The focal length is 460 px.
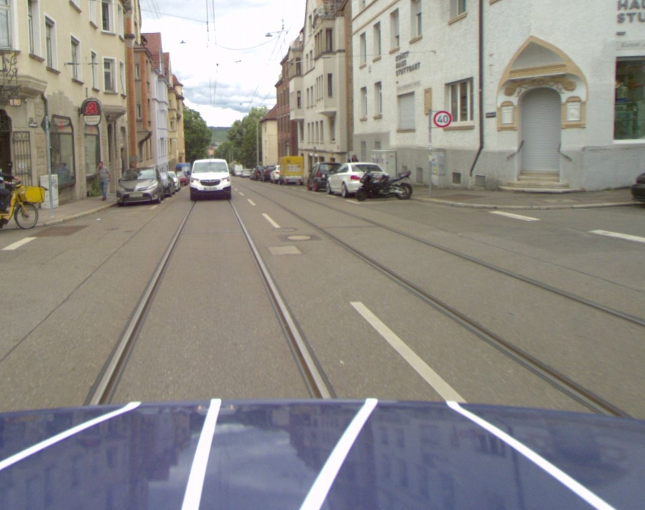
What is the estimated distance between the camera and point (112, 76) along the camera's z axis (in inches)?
880

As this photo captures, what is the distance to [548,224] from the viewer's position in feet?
37.8

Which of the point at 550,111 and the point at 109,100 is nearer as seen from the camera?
the point at 550,111

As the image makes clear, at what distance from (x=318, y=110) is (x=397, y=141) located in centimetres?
1325

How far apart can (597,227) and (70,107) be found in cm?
1727

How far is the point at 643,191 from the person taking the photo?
489 inches

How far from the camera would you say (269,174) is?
4332 centimetres

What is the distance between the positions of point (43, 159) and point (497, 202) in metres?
14.4

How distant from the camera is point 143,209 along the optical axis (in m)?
16.4

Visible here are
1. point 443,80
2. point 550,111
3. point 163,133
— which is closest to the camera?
point 550,111

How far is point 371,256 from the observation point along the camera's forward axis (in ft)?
27.4

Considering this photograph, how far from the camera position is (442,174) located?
19.1 meters

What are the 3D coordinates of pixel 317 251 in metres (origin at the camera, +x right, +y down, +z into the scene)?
(-0.18, -0.07, 8.67)

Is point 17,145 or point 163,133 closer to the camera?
point 17,145

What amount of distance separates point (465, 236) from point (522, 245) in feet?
3.67

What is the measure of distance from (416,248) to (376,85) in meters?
18.9

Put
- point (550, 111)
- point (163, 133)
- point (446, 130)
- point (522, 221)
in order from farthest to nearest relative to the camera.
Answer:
point (163, 133) → point (446, 130) → point (550, 111) → point (522, 221)

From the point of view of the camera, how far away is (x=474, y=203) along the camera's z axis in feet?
49.2

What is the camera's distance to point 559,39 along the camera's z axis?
45.3ft

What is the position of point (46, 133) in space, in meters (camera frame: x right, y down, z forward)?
(-9.58, -4.05, 14.00)

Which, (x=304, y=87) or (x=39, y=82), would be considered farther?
(x=304, y=87)

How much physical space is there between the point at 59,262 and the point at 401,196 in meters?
12.2

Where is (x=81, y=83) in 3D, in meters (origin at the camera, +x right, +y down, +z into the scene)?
(-10.49, -7.30, 17.53)
